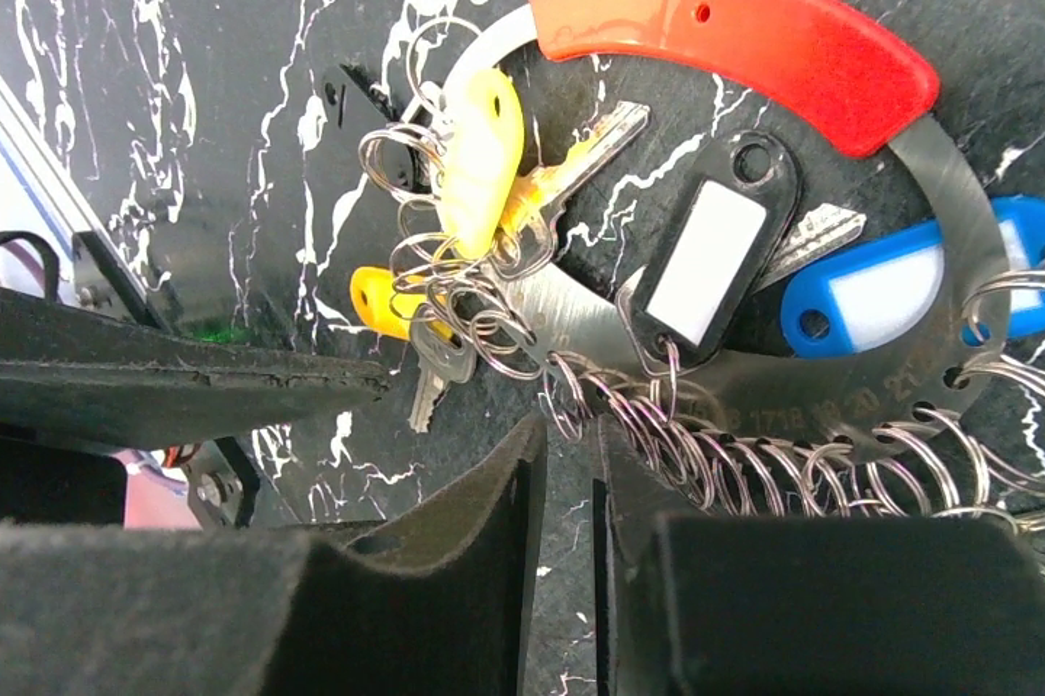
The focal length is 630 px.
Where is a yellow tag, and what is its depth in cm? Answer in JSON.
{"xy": [482, 155], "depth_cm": 14.1}
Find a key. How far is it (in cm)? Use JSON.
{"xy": [444, 358], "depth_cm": 18.8}
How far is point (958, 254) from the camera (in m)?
0.101
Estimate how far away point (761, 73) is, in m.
0.107
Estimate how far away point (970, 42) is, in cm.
9.3
